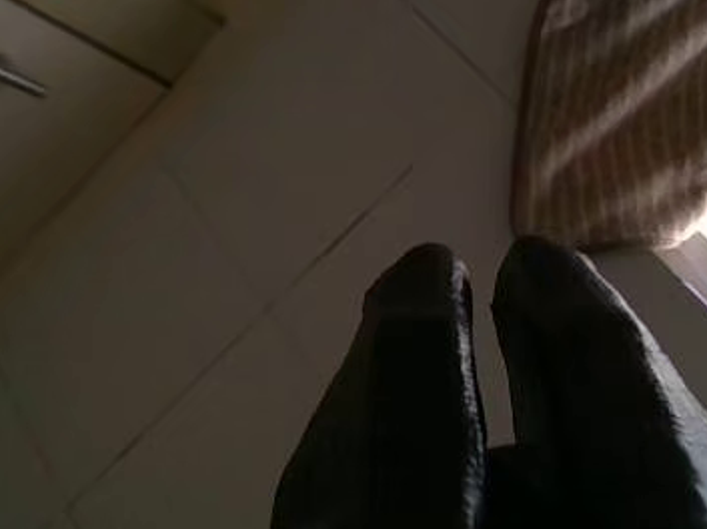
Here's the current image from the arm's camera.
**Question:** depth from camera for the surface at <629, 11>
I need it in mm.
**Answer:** Approx. 550 millimetres.

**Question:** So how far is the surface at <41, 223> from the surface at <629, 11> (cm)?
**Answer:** Approx. 57.0 centimetres.

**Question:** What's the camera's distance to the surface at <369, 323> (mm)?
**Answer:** Approx. 79 millimetres.

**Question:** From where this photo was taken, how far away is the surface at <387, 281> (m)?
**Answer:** Approx. 0.091 metres.

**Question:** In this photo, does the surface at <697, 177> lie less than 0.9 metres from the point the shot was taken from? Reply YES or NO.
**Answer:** YES.

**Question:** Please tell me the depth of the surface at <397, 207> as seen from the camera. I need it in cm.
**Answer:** Approx. 62.0 centimetres.

